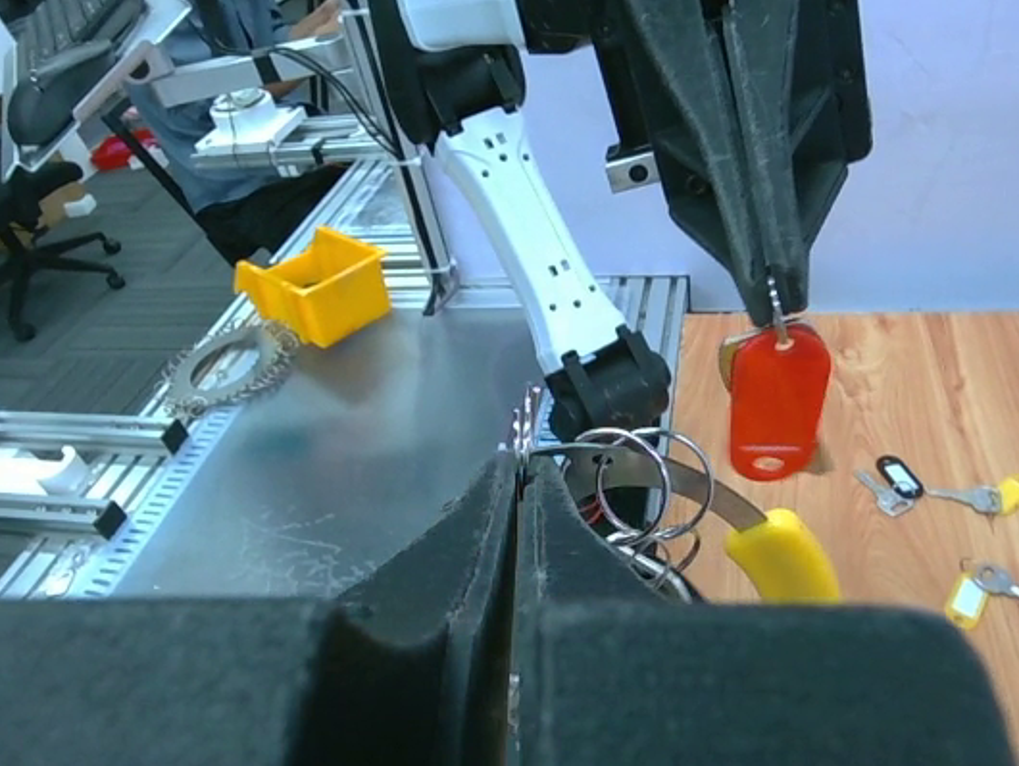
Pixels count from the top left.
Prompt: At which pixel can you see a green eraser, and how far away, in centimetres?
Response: This photo doesn't show any green eraser.

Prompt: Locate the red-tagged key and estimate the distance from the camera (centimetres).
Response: <779, 401>, 17.2 cm

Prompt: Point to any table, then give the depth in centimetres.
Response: <946, 382>, 68.6 cm

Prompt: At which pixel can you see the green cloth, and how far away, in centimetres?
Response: I'd need a view that shows the green cloth, and this one doesn't.

